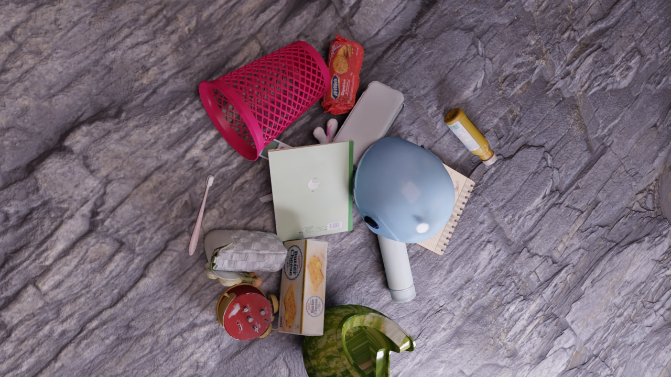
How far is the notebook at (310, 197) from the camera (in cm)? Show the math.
Edges: (311, 145), (311, 237)
True size parallel to the image plane ≈ 20.5 cm
Apparent size = 237 − 145 = 92 px
Focal length ≈ 480 px
Depth = focal length × true size ÷ apparent size = 480 × 20.5 ÷ 92 = 107.0 cm
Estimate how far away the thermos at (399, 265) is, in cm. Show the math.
Edges: (389, 239), (402, 302)
True size parallel to the image plane ≈ 16.7 cm
Apparent size = √((402 − 389)² + (302 − 239)²) = 64 px
Depth = focal length × true size ÷ apparent size = 480 × 16.7 ÷ 64 = 125.2 cm
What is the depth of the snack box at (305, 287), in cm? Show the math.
Edges: (306, 239), (301, 335)
True size parallel to the image plane ≈ 21.7 cm
Apparent size = √((306 − 301)² + (335 − 239)²) = 96 px
Depth = focal length × true size ÷ apparent size = 480 × 21.7 ÷ 96 = 108.5 cm
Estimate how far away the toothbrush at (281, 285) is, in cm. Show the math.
Edges: (282, 268), (280, 305)
True size parallel to the image plane ≈ 8.9 cm
Apparent size = √((282 − 280)² + (305 − 268)²) = 37 px
Depth = focal length × true size ÷ apparent size = 480 × 8.9 ÷ 37 = 115.5 cm
